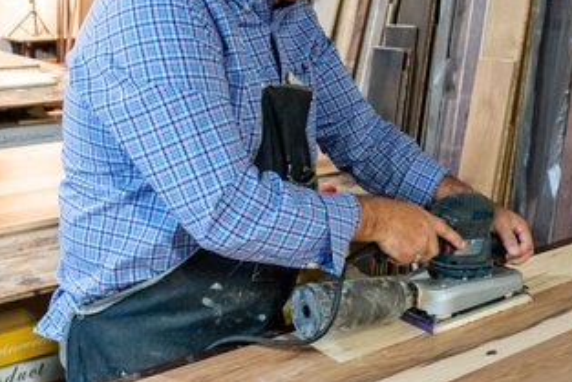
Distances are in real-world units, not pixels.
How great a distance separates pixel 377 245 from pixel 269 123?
306 mm

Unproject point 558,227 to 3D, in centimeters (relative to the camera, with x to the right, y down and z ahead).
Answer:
(102, 14, 299)

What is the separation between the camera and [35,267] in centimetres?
199

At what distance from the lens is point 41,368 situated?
208 centimetres

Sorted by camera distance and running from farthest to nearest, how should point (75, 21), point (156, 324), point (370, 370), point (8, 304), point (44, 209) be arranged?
point (75, 21) → point (44, 209) → point (8, 304) → point (156, 324) → point (370, 370)

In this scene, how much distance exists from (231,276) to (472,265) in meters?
0.46

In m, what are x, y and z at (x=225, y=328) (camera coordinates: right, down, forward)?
(-0.12, 0.27, 1.63)

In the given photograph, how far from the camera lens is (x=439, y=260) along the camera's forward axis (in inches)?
57.3

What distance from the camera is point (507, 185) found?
3.13 metres

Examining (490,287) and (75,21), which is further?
(75,21)

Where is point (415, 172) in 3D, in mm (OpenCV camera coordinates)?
(302, -42, 1868)

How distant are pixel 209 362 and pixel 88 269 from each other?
0.37 metres

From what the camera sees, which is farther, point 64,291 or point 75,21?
point 75,21

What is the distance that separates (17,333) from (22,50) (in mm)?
5695

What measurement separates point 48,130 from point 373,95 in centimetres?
157

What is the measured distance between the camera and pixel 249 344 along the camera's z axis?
135cm

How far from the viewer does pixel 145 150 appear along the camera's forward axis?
128 centimetres

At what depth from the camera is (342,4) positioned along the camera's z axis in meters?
3.83

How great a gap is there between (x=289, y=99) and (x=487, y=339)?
1.85ft

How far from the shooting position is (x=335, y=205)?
1355mm

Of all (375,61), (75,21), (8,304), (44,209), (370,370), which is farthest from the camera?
(75,21)

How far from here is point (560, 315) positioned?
1438mm

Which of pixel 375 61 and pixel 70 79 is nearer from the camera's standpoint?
pixel 70 79
